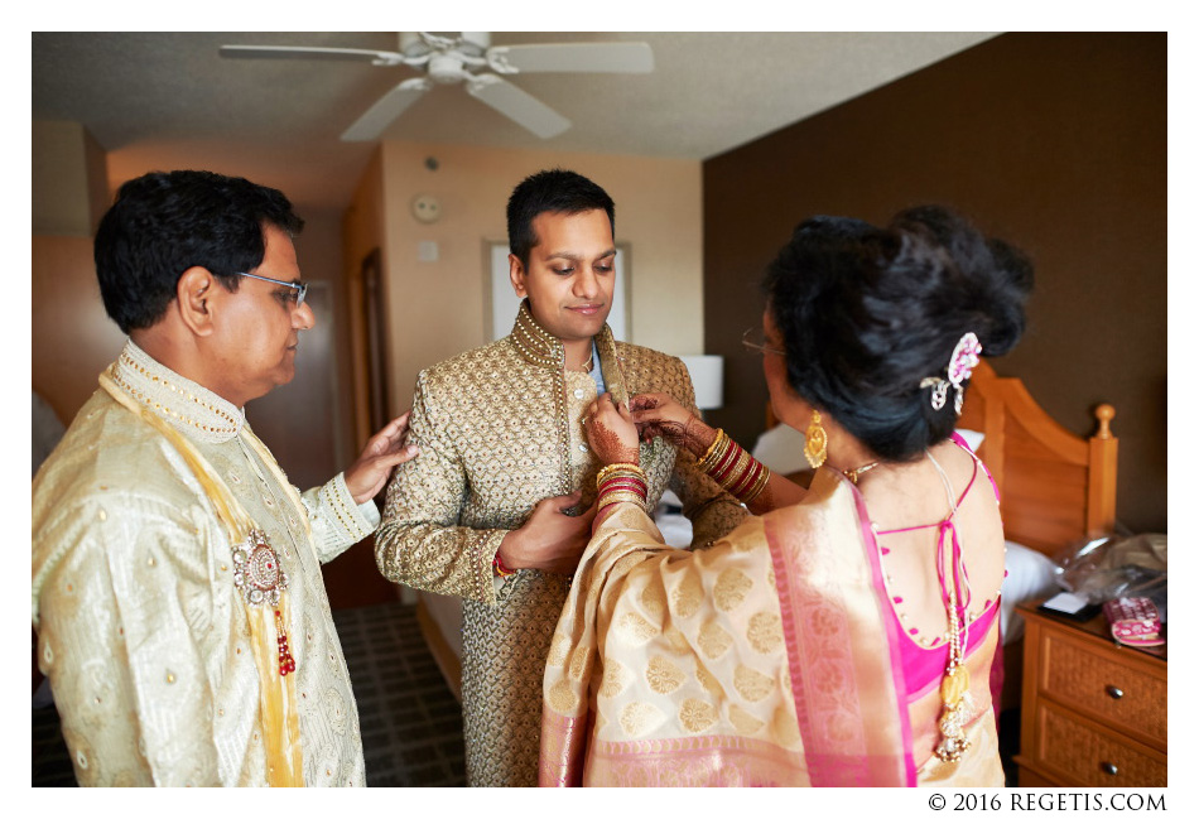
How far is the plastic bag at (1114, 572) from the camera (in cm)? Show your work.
Edges: (1061, 578), (1167, 578)
Actual size ≈ 32.6 cm
Size in the image = 1167 - 1061 = 106 px
Focal length ≈ 700 px
Distance = focal length · actual size / size in the image = 700 · 32.6 / 106 = 215.3 cm
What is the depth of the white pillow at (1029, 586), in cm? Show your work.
Edges: (1015, 542), (1006, 644)
Actual size ≈ 36.5 cm
Size in the image = √((1015 - 1006)² + (644 - 542)²) = 102 px
Distance = focal length · actual size / size in the image = 700 · 36.5 / 102 = 250.5 cm
